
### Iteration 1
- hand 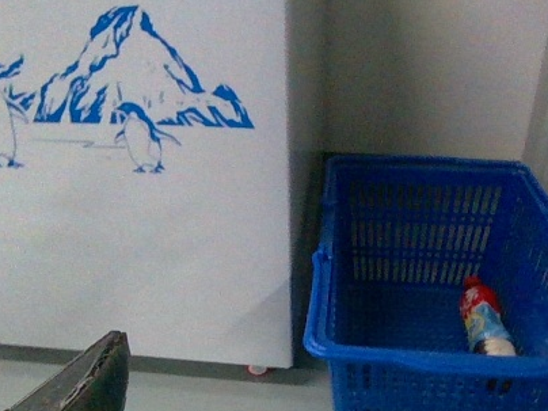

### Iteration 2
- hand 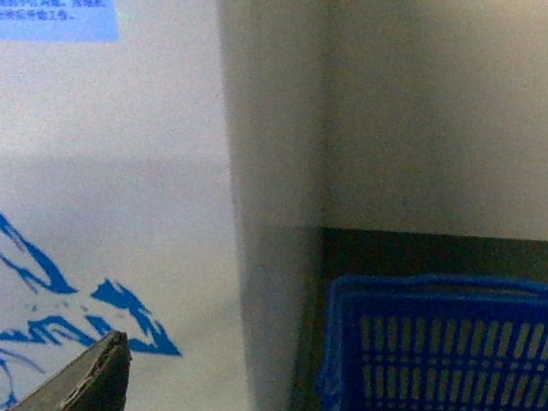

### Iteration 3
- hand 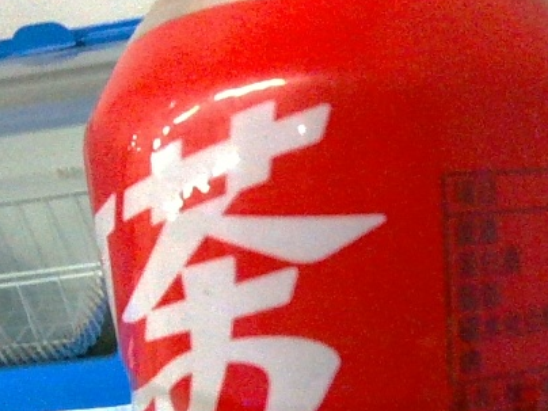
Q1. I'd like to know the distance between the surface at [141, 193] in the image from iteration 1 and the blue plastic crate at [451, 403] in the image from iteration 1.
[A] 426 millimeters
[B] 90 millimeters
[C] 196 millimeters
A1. A

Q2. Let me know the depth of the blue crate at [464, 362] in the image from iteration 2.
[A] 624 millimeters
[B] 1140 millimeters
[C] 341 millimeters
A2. A

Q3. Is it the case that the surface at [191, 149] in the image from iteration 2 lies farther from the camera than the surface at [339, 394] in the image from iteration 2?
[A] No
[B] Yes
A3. A

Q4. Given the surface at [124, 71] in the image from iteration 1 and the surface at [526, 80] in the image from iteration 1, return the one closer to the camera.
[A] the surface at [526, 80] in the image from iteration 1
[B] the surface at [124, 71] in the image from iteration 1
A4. B

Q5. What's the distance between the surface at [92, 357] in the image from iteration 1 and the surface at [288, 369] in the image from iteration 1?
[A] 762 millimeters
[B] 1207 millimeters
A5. A

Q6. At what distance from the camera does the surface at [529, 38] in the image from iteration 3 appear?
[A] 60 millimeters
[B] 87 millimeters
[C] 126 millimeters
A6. A

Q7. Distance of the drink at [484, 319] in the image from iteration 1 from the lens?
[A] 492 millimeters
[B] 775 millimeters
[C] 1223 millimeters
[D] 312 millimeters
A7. B

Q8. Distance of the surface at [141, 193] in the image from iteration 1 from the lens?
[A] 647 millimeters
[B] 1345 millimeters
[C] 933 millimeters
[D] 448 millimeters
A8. A

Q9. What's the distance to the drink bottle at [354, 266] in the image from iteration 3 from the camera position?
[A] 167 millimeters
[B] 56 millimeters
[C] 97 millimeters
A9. B

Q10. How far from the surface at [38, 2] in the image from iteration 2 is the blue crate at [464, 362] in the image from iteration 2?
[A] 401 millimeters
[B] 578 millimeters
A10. B

